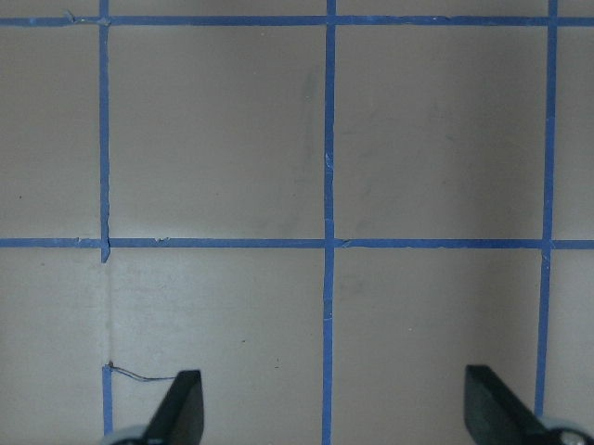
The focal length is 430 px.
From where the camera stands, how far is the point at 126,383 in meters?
0.48

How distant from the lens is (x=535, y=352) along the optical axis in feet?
1.57

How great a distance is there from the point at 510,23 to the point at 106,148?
1.482ft

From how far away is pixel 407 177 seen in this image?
467mm

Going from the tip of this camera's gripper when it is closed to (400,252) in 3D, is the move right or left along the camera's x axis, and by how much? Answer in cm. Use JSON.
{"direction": "right", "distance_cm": 9.9}

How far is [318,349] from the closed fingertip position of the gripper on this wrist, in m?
0.33

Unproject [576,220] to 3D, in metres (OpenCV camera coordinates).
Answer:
(0.303, -0.003, 0.469)

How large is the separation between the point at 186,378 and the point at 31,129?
1.446 feet

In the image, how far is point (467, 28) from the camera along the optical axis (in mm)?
457

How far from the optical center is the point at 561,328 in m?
0.48

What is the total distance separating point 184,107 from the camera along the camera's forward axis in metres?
0.46

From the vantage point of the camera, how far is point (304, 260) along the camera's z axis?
0.47 meters

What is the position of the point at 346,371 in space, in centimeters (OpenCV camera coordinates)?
(5.3, 16.6, 48.1)

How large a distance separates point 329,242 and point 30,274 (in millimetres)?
332

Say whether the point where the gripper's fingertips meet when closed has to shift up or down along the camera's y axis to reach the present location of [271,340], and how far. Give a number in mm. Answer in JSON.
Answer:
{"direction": "down", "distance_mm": 74}

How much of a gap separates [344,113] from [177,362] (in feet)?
1.08

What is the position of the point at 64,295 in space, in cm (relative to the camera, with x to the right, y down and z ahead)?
(-25.9, 8.1, 47.7)

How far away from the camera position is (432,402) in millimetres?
483

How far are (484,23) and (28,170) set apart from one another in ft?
1.69

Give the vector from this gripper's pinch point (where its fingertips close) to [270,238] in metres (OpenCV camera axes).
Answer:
(-0.043, -0.040, 0.312)

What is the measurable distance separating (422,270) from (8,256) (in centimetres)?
45.6

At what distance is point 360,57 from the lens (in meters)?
0.46
